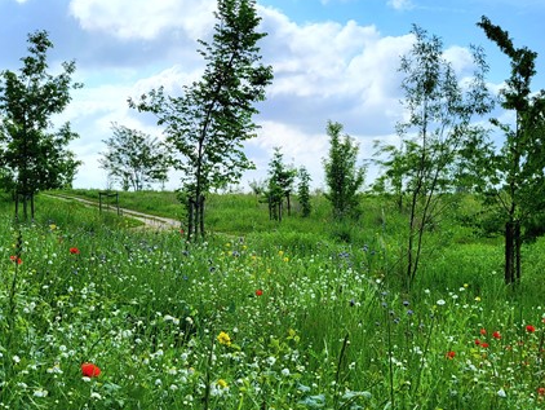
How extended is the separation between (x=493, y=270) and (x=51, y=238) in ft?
31.2

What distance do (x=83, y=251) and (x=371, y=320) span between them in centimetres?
427

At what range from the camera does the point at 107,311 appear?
536 centimetres

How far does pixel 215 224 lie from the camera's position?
23.5 metres

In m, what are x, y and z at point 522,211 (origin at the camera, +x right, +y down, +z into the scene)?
(5.05, 0.12, 11.15)

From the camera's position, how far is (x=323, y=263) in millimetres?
10007

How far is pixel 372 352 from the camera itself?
16.6 feet

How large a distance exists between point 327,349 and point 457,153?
24.9 ft

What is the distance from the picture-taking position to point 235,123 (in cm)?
1490

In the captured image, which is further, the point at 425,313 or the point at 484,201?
the point at 484,201

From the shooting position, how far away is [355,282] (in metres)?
8.78

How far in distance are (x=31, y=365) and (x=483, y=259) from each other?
14081 mm

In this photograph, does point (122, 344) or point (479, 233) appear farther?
point (479, 233)

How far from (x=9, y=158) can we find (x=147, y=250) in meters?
12.2

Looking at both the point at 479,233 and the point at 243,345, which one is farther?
the point at 479,233

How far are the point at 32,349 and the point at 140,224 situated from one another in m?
19.0

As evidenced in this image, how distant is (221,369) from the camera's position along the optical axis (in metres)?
4.08

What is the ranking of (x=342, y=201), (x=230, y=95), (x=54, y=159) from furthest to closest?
1. (x=342, y=201)
2. (x=54, y=159)
3. (x=230, y=95)

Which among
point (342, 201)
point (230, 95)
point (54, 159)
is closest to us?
point (230, 95)

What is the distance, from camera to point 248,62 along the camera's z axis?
1494cm

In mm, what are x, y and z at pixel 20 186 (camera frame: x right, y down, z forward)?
(-8946, -642, 18747)

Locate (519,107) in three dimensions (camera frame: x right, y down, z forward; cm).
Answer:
(526, -207, 1164)

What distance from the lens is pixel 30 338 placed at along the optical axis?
3.70 meters
